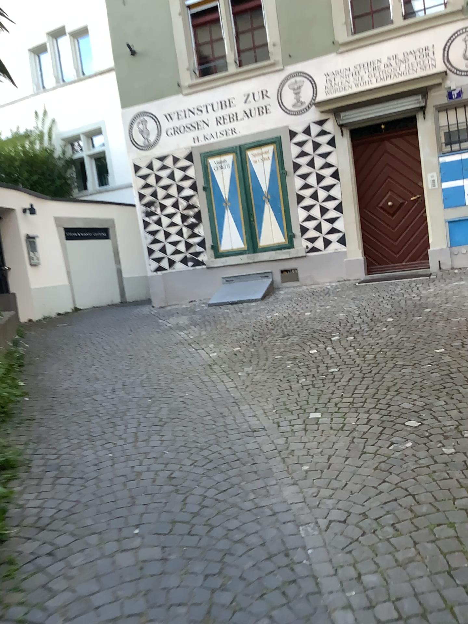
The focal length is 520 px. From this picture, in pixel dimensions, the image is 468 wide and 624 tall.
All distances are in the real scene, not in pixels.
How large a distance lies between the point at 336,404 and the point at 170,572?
1822 mm

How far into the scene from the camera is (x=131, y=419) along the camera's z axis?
11.9 ft

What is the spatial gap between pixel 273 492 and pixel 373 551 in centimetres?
62

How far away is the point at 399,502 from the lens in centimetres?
224

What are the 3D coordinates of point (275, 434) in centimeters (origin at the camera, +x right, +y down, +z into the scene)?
(26, 79, 318)

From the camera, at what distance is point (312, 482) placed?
253 centimetres

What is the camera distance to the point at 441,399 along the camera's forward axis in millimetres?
3217

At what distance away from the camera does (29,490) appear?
8.69ft

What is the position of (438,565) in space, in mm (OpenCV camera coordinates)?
(727, 920, 1834)

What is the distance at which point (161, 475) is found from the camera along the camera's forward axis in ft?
8.98

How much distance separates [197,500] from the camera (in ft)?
8.09

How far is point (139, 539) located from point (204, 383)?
7.51ft

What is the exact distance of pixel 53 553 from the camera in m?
2.10

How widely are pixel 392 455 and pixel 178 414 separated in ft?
5.19

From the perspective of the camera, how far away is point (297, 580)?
1865 mm

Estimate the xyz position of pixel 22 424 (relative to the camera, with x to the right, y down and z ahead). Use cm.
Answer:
(-148, 83, 364)
